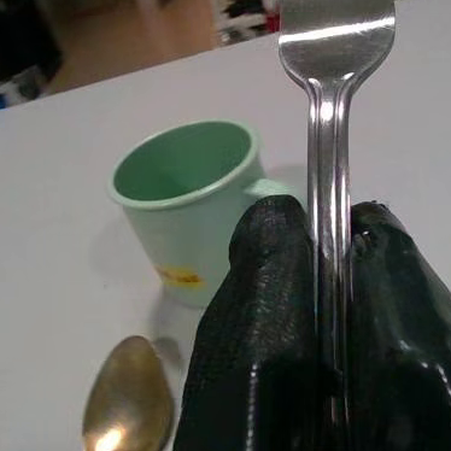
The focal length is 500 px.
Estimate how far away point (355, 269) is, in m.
0.077
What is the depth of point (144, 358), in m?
0.261
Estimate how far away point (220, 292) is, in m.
0.072
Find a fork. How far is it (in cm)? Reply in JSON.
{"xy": [333, 30], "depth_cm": 11.9}
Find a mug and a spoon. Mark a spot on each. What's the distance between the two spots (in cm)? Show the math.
Mug: pixel (189, 205), depth ≈ 24.7 cm
Spoon: pixel (127, 417), depth ≈ 23.5 cm
Difference in the image plane ≈ 10.5 cm
Depth difference = 24.7 − 23.5 = 1.2 cm
Straight-line distance = √(difference in the image plane² + depth difference²) = √(10.5² + 1.2²) = 10.6 cm
